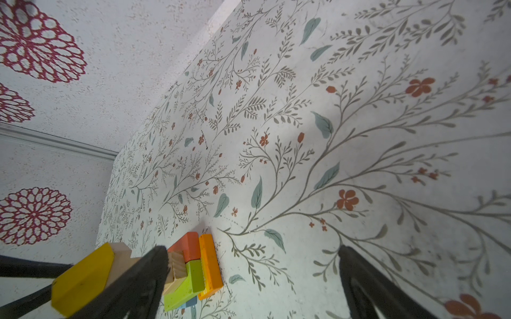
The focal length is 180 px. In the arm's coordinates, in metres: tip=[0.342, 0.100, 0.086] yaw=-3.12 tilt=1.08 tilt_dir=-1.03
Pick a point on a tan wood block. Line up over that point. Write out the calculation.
Tan wood block: pixel (122, 259)
Spot straight below the gripper: (313, 249)
Gap right in the picture ≈ -0.136 m
Gap up in the picture ≈ -0.007 m
Picture right, in the arm's axes = (cos(yaw), sin(yaw)) = (cos(-3.12), sin(-3.12)) = (-1.000, -0.022)
Picture up, in the arm's axes = (-sin(yaw), cos(yaw)) = (0.022, -1.000)
Move = gap right × picture right + gap up × picture up = -0.136 × (-1.000, -0.022) + (-0.007) × (0.022, -1.000) = (0.136, 0.010) m
Target = tip + move = (0.342, 0.100) + (0.136, 0.010) = (0.478, 0.110) m
Distance to move = √(0.136² + 0.010²) = 0.136 m
Lined up to begin with (within 0.02 m)? 0.136 ≥ 0.02, so no
